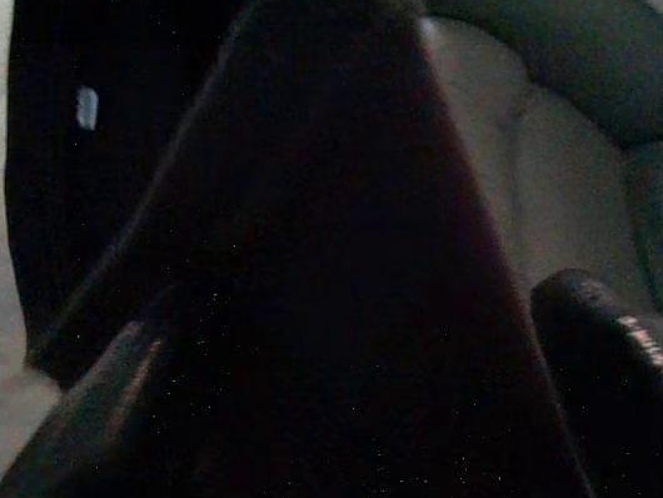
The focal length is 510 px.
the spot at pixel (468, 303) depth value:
0.075 meters
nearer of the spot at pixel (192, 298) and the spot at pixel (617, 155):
The spot at pixel (192, 298)
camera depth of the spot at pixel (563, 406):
0.081 meters
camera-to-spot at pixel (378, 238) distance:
0.073 meters
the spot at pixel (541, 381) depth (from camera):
0.080 meters
